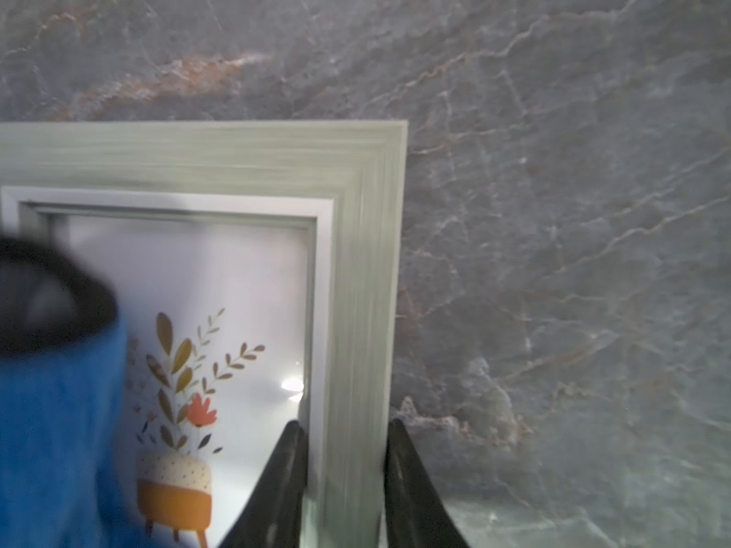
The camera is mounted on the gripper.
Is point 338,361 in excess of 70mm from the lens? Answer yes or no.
Yes.
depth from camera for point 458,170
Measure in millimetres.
I'd say 91mm.
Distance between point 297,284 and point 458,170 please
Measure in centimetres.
It's about 6cm.
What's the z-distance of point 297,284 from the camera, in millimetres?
That's 92mm.
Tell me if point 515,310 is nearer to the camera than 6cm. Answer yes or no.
No.
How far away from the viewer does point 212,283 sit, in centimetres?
Approximately 9cm.
